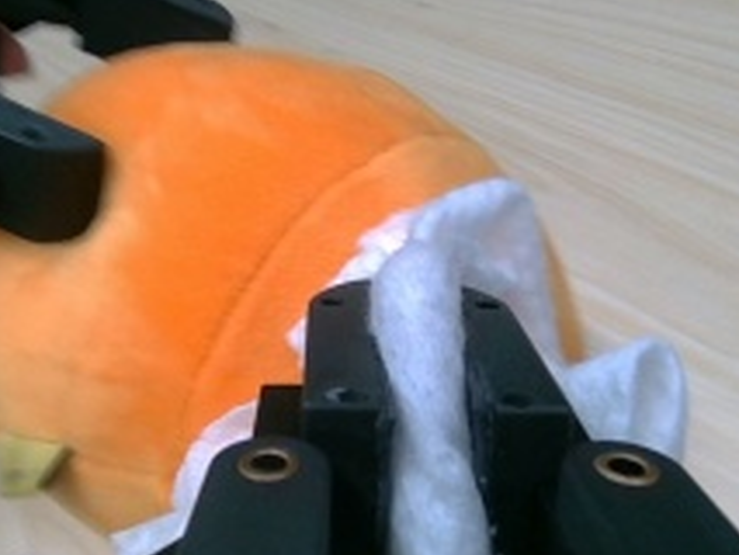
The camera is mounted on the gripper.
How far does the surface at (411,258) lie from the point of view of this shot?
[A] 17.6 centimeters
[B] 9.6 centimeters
[B] 9.6 centimeters
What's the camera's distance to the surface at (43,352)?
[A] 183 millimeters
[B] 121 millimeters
[B] 121 millimeters
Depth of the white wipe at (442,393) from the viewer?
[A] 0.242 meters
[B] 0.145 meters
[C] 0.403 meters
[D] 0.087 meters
[D] 0.087 meters
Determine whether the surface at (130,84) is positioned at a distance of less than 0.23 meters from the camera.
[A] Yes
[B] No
[A] Yes
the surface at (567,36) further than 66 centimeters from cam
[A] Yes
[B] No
[B] No
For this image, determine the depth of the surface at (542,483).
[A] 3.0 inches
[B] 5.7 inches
[A] 3.0 inches
